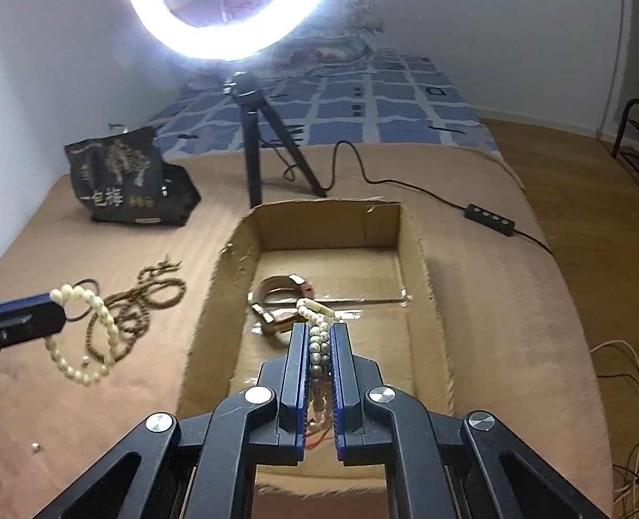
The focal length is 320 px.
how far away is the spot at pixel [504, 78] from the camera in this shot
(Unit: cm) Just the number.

124.5

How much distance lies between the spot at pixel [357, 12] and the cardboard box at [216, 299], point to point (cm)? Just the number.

99.8

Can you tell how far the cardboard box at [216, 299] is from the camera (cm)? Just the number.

26.5

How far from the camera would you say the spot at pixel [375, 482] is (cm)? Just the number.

18.8

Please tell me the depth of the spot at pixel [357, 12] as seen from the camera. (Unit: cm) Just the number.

79.8

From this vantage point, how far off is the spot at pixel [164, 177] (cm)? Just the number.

38.3

